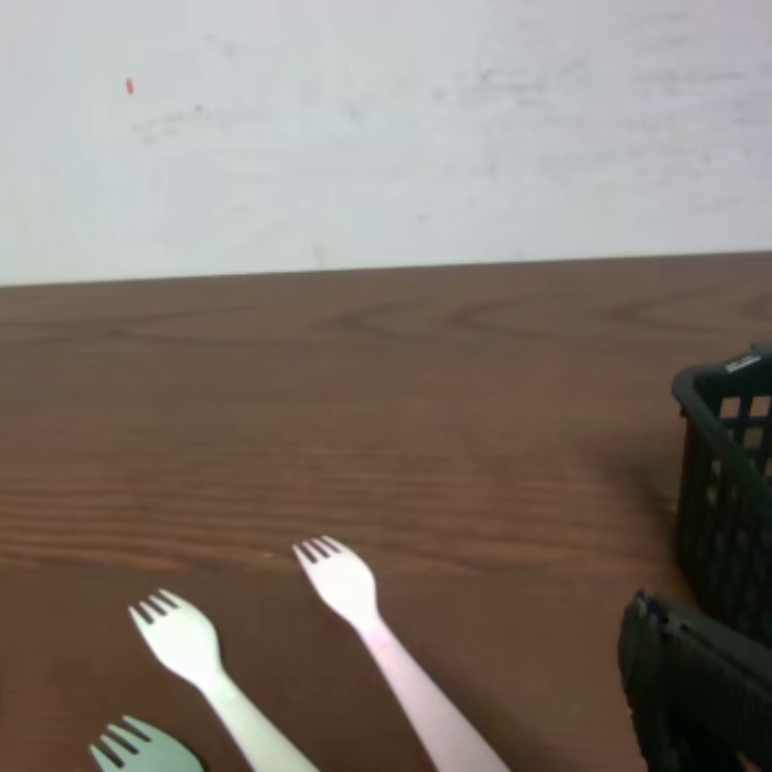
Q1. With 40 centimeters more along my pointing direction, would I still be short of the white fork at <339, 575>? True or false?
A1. False

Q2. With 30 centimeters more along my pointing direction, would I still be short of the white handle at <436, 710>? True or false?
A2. False

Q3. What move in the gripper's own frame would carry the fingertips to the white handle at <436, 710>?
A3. Move 5.6 centimeters right, 14.9 centimeters down and 10.8 centimeters forward.

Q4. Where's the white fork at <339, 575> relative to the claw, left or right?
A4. Should be right.

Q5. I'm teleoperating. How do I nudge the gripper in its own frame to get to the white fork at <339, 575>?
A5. Using the gripper's own axes, the move from the fingertips to the white fork at <339, 575> is 2.4 centimeters right, 14.2 centimeters down and 17.4 centimeters forward.

